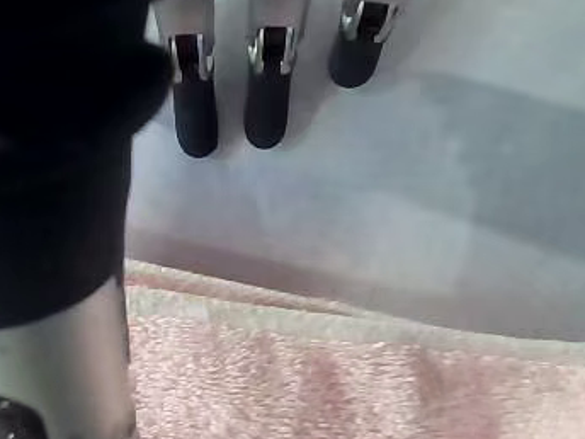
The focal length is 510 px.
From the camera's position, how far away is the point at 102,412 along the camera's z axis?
7.4 centimetres

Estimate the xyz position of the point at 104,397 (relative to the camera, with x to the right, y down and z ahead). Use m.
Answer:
(-0.028, 0.027, 0.073)

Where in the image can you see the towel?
(337, 427)

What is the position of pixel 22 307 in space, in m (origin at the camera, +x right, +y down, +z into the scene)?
(-0.034, 0.011, 0.060)

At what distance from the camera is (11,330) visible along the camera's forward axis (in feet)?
0.199

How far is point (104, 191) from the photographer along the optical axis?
6.2 centimetres

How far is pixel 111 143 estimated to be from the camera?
59 mm

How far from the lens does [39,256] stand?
0.059 metres

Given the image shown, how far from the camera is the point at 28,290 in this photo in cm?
6.0

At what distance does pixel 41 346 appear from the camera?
63 millimetres

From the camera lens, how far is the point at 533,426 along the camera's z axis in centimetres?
15.1
